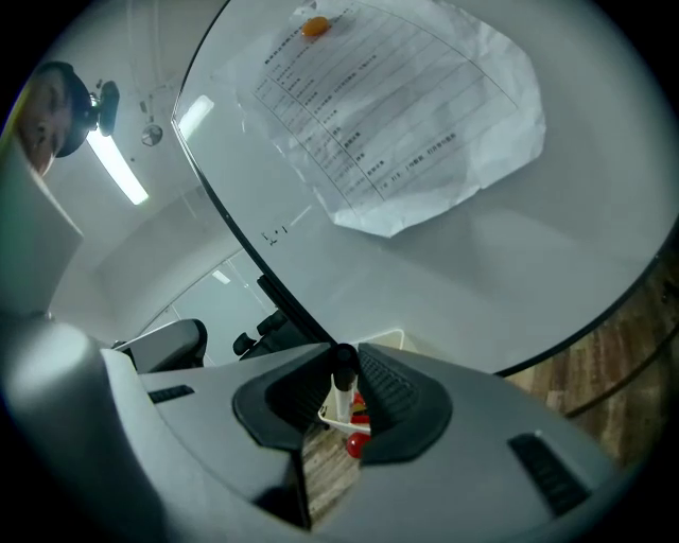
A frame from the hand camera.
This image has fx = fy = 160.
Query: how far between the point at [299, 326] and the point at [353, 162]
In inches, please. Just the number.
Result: 9.1
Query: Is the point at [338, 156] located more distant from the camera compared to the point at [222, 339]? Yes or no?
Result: No
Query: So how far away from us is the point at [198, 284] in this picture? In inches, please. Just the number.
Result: 76.0
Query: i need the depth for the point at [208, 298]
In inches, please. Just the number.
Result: 76.6
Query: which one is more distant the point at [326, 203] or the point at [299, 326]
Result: point at [299, 326]
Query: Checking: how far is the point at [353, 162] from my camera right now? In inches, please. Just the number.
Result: 4.9
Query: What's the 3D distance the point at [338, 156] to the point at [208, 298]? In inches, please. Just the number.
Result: 109.0
